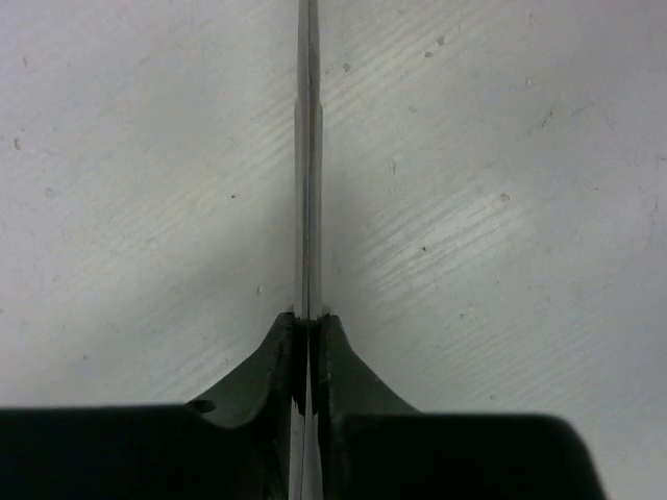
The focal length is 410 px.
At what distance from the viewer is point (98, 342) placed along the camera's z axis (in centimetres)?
14.9

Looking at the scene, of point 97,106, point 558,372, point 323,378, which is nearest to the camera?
point 323,378

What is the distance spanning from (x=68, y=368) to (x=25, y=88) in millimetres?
99

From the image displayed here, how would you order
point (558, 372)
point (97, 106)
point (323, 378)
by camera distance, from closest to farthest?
point (323, 378) → point (97, 106) → point (558, 372)

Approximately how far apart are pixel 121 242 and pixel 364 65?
0.104 metres

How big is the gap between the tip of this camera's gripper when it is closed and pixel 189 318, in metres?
0.047

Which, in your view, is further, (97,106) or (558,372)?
(558,372)

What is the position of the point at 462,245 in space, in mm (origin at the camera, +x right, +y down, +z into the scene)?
(45, -3, 149)

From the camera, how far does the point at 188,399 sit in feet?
0.509

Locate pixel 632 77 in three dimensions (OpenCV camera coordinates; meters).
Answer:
(0.102, -0.062, 0.140)

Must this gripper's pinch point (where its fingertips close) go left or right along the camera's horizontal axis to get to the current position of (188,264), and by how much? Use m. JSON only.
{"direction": "left", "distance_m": 0.046}

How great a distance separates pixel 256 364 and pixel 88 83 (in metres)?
0.111

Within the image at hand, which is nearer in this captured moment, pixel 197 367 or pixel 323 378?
pixel 323 378

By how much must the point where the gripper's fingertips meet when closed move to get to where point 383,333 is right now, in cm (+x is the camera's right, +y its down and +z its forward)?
(2.4, 0.6, 0.5)

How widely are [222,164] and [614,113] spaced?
0.139 meters

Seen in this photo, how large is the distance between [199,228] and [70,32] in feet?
0.244

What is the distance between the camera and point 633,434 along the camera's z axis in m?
0.166

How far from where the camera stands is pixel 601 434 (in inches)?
6.53

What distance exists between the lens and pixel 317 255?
147 mm

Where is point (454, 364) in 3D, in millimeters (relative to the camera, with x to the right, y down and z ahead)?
(44, 43, 157)

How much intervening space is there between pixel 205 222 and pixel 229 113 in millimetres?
38

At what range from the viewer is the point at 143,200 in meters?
0.141

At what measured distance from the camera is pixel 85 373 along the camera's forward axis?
15.1 cm

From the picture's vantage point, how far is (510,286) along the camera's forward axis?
0.500ft

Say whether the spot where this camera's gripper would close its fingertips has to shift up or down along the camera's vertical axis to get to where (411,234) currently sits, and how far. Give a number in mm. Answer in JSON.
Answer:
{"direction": "up", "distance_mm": 31}

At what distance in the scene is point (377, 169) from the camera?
0.467 feet

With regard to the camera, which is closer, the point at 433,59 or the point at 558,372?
the point at 433,59
